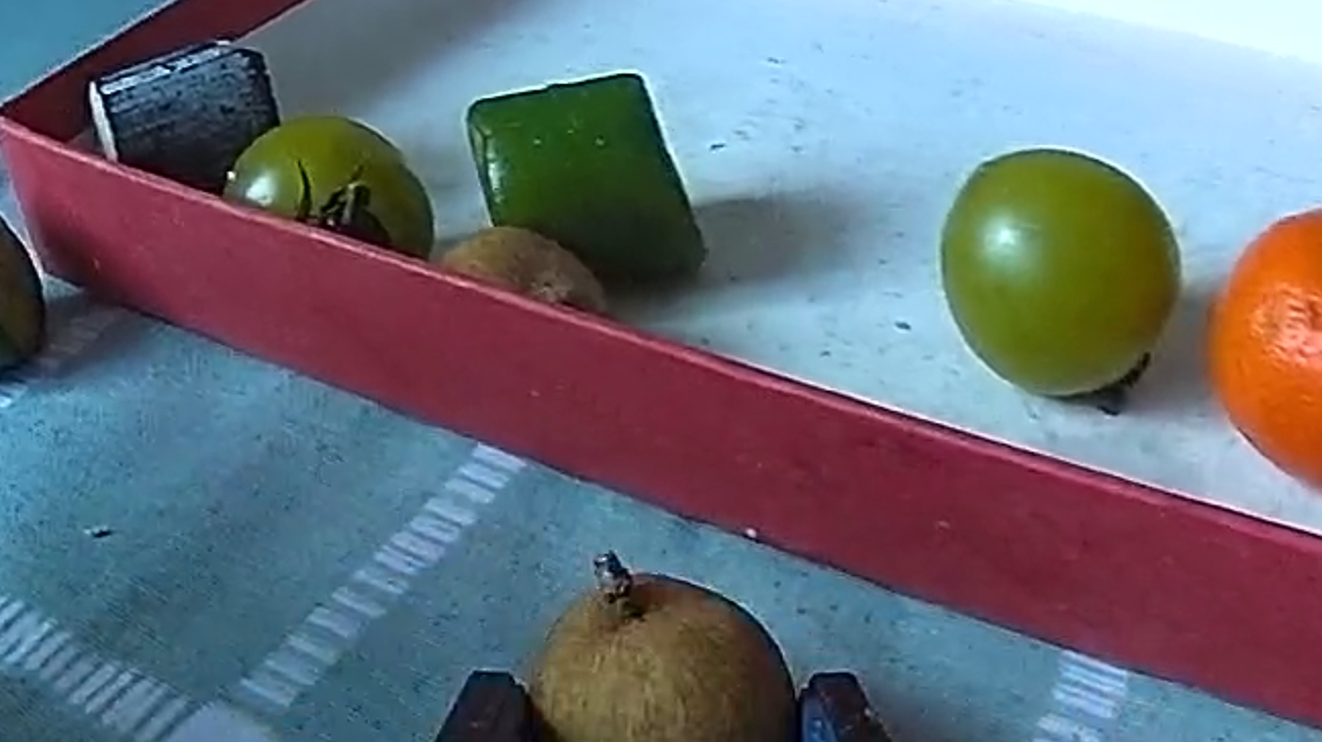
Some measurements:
is the round green fruit at pixel (x=1065, y=270) thinner than 1.5 centimetres across
Answer: No
What's farther from the viewpoint: the small brown round fruit at pixel (x=656, y=696) or the round green fruit at pixel (x=1065, y=270)?
Answer: The round green fruit
Measure the round green fruit at pixel (x=1065, y=270) to the small brown round fruit at pixel (x=656, y=696), straight line.
Answer: Approximately 10.1 centimetres
